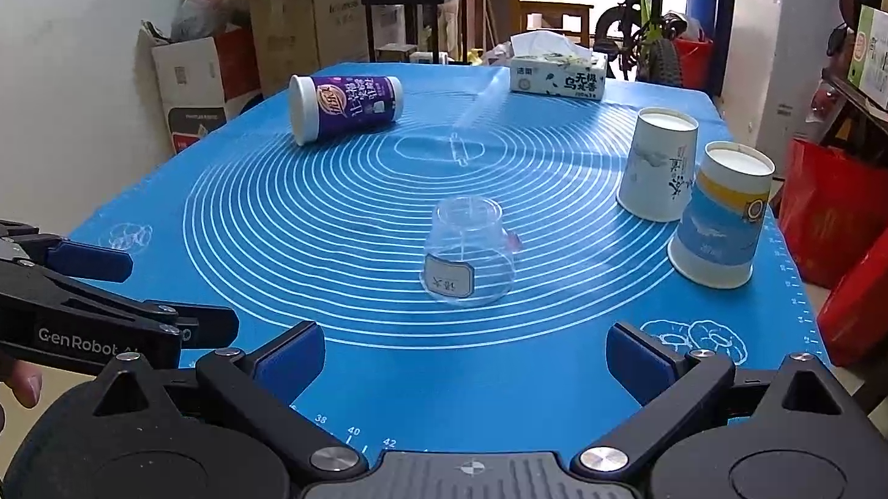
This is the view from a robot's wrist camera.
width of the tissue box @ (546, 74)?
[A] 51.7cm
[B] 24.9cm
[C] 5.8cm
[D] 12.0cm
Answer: C
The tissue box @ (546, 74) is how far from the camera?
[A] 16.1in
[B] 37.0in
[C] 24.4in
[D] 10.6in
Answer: C
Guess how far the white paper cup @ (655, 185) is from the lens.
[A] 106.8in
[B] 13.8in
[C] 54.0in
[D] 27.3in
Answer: B
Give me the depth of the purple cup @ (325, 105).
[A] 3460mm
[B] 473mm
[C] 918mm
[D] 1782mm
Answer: B
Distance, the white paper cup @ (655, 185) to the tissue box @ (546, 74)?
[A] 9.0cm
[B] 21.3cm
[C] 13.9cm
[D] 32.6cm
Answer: D
